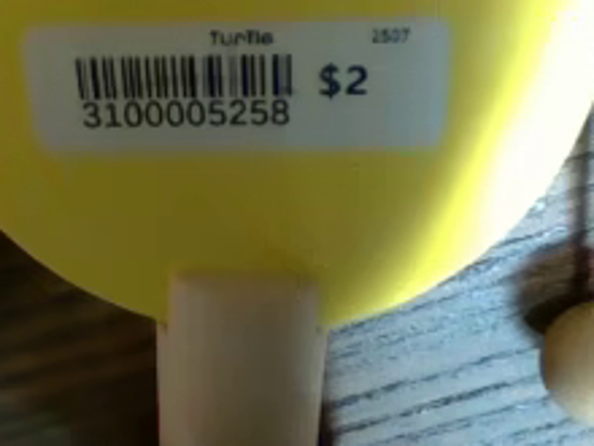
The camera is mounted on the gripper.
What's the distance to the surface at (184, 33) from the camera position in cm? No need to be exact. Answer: approx. 6 cm
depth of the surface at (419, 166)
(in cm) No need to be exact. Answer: approx. 7 cm
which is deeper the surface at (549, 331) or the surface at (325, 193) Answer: the surface at (549, 331)
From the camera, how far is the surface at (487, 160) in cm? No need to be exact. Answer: approx. 7 cm
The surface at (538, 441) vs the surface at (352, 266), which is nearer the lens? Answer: the surface at (352, 266)
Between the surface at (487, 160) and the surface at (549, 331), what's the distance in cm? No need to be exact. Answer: approx. 3 cm
